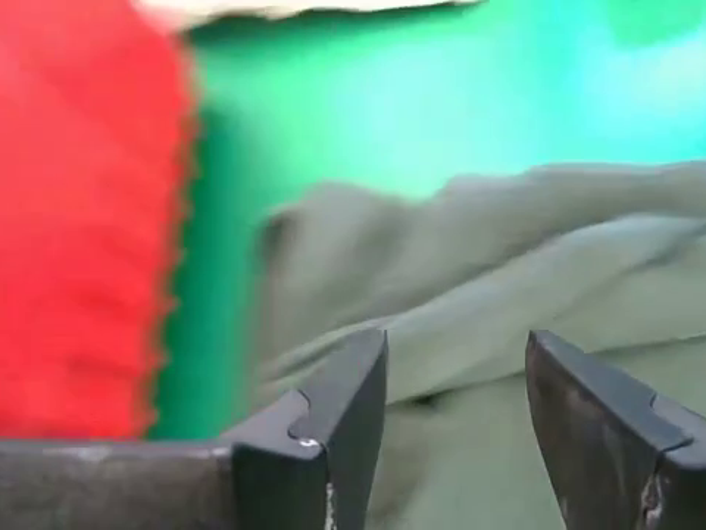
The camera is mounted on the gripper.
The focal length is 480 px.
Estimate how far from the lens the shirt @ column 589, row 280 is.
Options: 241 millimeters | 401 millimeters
241 millimeters
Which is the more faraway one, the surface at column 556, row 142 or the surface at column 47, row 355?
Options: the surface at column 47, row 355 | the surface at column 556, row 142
the surface at column 556, row 142
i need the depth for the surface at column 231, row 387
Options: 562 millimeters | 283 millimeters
283 millimeters
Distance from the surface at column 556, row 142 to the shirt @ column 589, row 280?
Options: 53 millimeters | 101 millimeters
101 millimeters
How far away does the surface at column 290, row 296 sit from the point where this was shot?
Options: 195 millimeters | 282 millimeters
282 millimeters
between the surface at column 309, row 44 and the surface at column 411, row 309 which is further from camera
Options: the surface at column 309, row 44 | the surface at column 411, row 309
the surface at column 309, row 44
